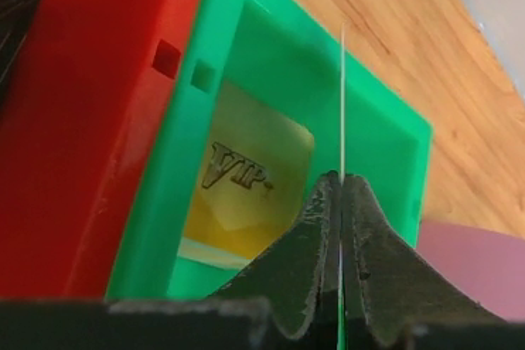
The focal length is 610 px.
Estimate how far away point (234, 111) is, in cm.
19.9
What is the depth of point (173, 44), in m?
0.134
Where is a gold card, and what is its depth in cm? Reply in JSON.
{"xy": [251, 182], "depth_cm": 20.5}
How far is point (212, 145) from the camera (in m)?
0.191
